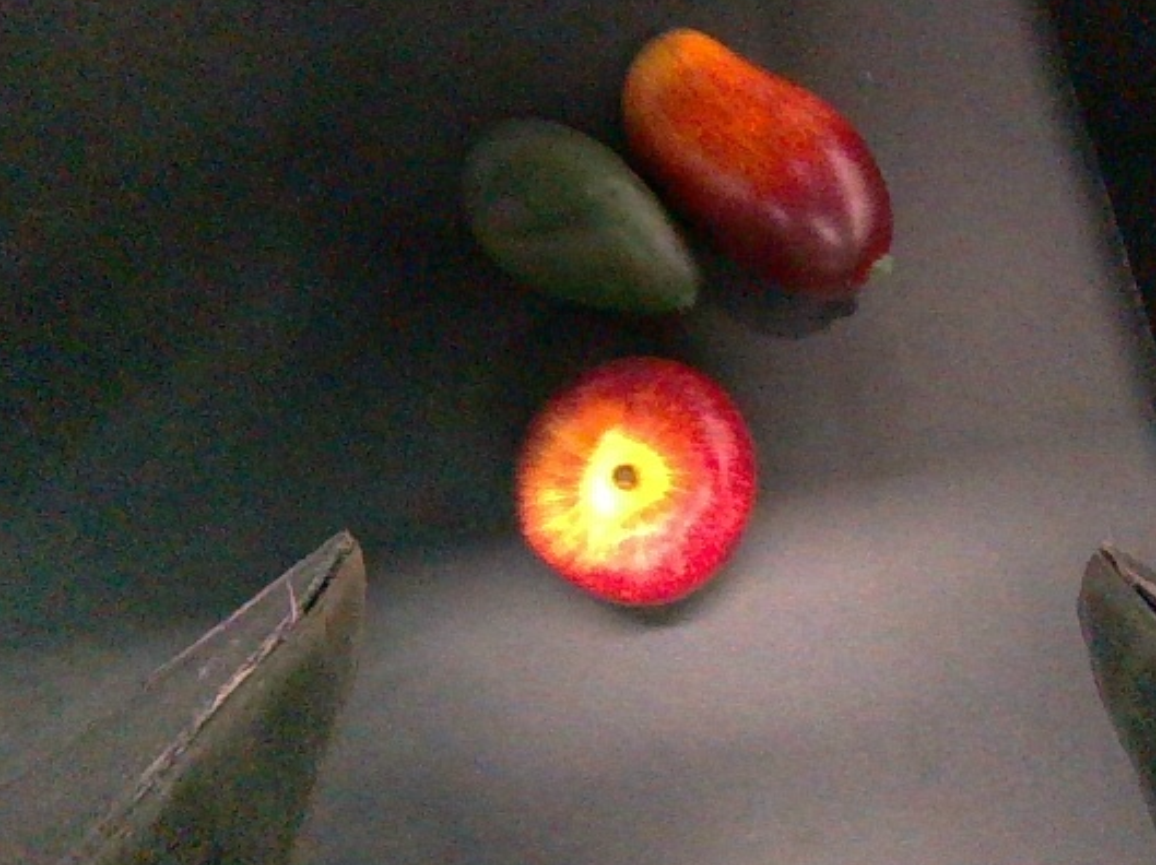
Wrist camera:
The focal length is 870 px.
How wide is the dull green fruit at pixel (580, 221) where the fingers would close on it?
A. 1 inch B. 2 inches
B
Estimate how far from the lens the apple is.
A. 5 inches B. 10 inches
B
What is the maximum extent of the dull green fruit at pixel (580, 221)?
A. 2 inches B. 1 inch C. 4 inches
C
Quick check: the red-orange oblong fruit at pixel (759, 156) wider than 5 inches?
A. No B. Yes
A
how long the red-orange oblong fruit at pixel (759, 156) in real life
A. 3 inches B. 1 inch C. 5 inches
C
